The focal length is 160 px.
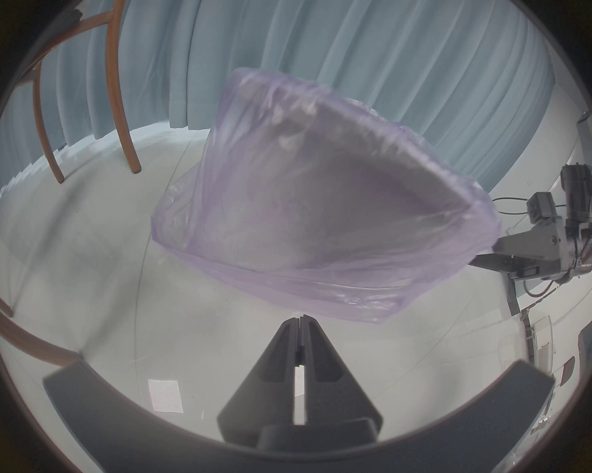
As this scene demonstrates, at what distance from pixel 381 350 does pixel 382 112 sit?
83.0 cm

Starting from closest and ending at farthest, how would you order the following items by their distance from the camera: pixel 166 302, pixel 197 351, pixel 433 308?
pixel 197 351 → pixel 166 302 → pixel 433 308

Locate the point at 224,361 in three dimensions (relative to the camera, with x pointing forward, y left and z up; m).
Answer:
(0.165, 0.094, -0.164)

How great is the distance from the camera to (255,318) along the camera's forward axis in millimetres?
212

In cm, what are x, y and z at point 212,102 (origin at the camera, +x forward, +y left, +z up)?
(37.6, 26.4, 42.5)

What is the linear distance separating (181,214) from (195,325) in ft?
0.645

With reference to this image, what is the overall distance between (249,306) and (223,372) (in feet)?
0.327

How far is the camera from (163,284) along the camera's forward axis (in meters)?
0.193

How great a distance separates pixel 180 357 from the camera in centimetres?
14.7

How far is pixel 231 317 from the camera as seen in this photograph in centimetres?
20.3

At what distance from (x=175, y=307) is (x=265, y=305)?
0.133 meters

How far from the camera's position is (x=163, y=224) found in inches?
9.32

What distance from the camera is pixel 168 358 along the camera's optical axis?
14.1 cm

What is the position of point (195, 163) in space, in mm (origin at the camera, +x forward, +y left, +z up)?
(363, 269, 198)

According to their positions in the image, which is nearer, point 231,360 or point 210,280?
point 231,360

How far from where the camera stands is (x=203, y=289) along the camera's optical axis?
0.211 metres

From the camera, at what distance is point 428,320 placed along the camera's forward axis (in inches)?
11.63

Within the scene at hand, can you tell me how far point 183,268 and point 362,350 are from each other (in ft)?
1.054

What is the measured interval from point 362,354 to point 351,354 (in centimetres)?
2.1

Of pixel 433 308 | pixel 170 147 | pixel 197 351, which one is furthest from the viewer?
pixel 170 147

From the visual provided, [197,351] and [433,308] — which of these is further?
[433,308]

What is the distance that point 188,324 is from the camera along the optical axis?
177 millimetres

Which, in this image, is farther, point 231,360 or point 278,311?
point 278,311
